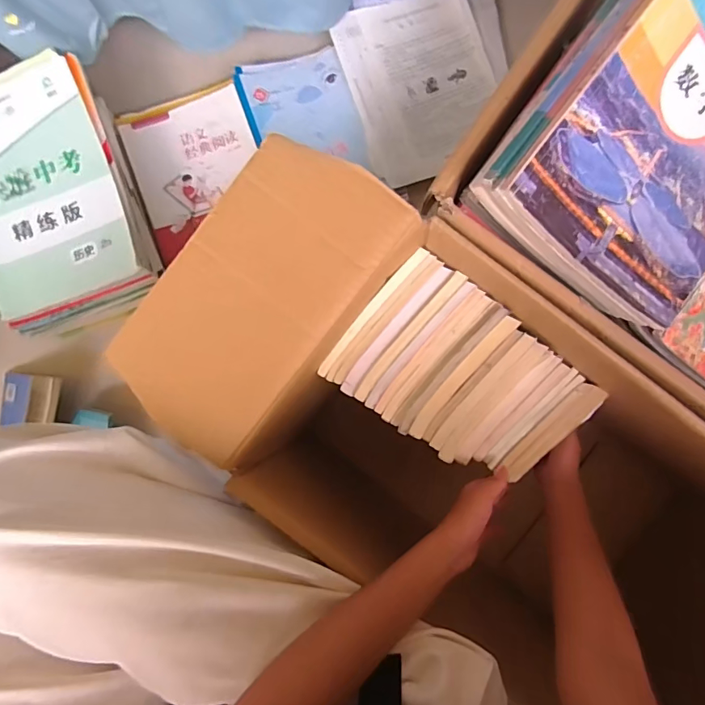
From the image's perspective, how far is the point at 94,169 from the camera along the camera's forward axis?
628 mm

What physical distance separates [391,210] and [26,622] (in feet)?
1.351

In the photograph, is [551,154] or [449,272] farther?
[449,272]

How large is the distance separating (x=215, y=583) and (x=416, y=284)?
12.81 inches

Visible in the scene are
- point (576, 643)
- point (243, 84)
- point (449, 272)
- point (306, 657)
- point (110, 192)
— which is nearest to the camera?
point (306, 657)

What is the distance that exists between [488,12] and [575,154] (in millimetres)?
500

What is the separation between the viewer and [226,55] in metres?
0.819

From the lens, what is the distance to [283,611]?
1.163 feet

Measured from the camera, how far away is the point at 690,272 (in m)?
0.369

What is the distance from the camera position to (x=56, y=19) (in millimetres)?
622

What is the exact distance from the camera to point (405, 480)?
663 mm

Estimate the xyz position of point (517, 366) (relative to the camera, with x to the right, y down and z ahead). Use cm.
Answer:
(18.2, 1.7, 47.2)

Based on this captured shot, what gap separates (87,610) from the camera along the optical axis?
329 mm

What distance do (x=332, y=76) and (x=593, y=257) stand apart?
0.541 meters

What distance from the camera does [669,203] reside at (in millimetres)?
368

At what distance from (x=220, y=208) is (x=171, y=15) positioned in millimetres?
412

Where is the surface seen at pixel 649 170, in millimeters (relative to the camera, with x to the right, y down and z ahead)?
(254, -153, 365)

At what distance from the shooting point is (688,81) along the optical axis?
1.179 ft

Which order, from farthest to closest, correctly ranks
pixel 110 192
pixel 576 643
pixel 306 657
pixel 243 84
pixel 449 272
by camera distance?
1. pixel 243 84
2. pixel 110 192
3. pixel 449 272
4. pixel 576 643
5. pixel 306 657

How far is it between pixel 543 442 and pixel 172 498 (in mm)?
374

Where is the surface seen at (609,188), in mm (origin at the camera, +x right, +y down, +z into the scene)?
(217, -136, 364)

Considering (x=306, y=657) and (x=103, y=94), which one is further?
(x=103, y=94)

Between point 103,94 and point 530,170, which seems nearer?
point 530,170
